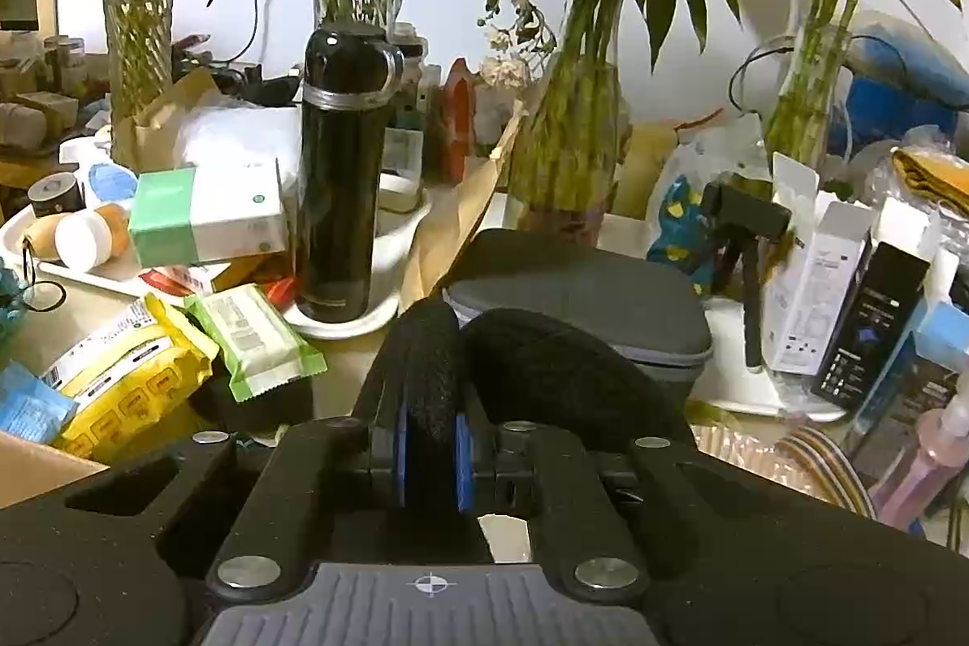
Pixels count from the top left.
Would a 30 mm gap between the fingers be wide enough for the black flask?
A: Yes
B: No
B
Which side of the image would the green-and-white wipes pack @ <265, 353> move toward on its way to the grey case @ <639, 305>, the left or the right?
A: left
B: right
B
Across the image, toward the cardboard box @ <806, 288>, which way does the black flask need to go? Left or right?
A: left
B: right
B
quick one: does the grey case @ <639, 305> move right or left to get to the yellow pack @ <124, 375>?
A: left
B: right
A
